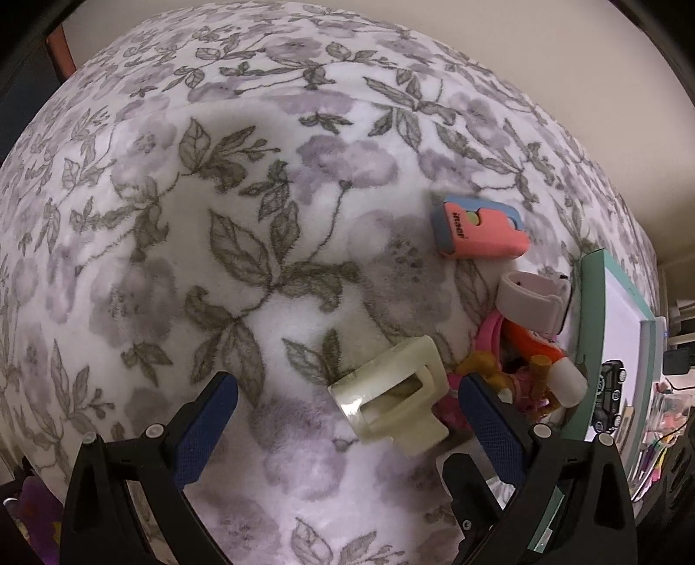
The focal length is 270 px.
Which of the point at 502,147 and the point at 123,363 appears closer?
the point at 123,363

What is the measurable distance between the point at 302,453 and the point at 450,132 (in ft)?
0.842

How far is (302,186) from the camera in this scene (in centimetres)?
15.1

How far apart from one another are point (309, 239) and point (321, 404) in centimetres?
8.9

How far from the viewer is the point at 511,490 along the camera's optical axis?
13.7 cm

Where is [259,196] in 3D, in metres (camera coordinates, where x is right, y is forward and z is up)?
(-0.052, 0.146, 0.061)

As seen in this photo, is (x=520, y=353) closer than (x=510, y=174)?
Yes

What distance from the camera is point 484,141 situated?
0.190 metres

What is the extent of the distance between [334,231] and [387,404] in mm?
100

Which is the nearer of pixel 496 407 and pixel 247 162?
pixel 496 407

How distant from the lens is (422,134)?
17.6 cm

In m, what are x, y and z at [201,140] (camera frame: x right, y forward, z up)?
(-0.103, 0.145, 0.113)

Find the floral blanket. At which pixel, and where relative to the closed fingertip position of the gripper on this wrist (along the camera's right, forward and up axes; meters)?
(217,217), offset (-0.075, 0.008, 0.082)

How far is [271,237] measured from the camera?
0.142 meters

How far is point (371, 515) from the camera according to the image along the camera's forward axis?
12.1 centimetres

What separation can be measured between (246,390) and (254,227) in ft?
0.292

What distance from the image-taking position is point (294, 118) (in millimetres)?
161

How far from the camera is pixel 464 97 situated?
0.200m
